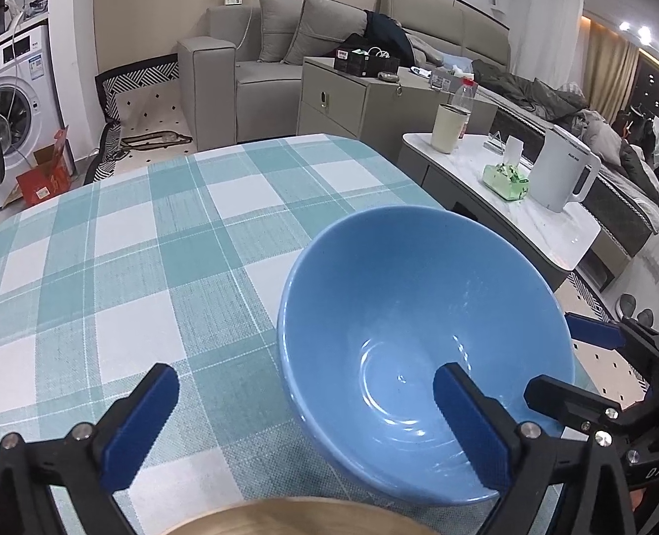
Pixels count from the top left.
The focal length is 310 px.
The surface at 380,355 or the surface at 195,26: which one is nearer the camera?
A. the surface at 380,355
B. the surface at 195,26
Answer:
A
From the camera's viewpoint, is the surface at 398,493 closer in than the surface at 130,44?
A. Yes
B. No
Answer:
A
camera distance: the surface at 553,205 less than the surface at 256,149?
A. Yes
B. No
Answer:
B
how far is the surface at 398,493 from the surface at 195,26 in real life
A. 61 centimetres
B. 114 centimetres
C. 394 centimetres
D. 212 centimetres
Answer:
D
how far away is the surface at 384,387 from the camera in this shot
A. 9 centimetres
B. 19 centimetres
C. 39 centimetres
D. 78 centimetres
Answer:
B
How long would a straight line from the surface at 553,205 to the surface at 380,355 be?
A. 83 centimetres
B. 158 centimetres
Answer:
A
Compute the norm of the vector from the surface at 130,44 to the surface at 256,149.
A. 334 centimetres
B. 172 centimetres
Answer:
B
